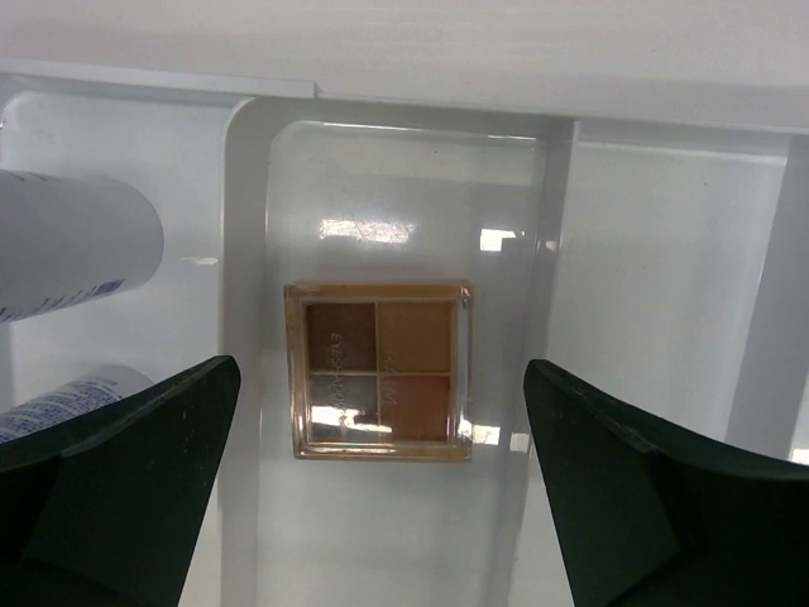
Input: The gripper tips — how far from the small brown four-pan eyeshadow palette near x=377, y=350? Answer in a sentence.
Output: From the fingertips, the distance to the small brown four-pan eyeshadow palette near x=377, y=350 comes to 2 centimetres.
